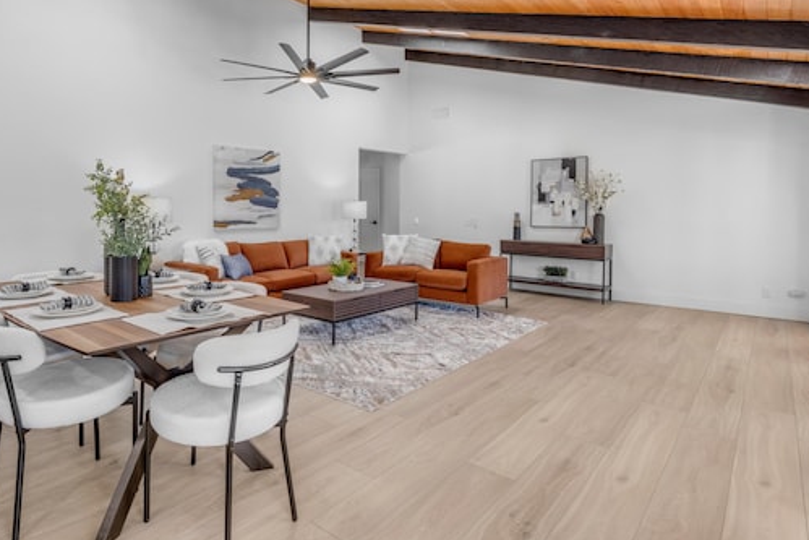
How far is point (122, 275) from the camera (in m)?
2.69
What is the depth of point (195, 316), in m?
2.31
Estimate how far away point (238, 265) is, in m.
5.91
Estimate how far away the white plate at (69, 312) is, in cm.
234.2
